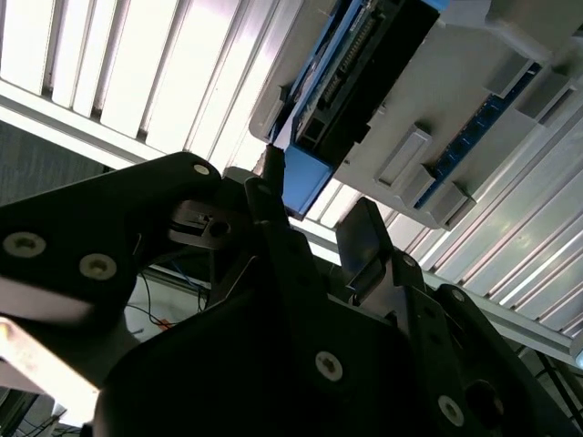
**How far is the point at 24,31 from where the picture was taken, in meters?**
about 0.265 m

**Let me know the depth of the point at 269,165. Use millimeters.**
about 136 mm

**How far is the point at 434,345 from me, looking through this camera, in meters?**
about 0.081 m

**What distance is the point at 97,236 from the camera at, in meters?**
about 0.071 m

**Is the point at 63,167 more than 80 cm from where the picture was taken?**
yes

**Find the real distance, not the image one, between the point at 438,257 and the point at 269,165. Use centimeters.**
about 29.1 cm

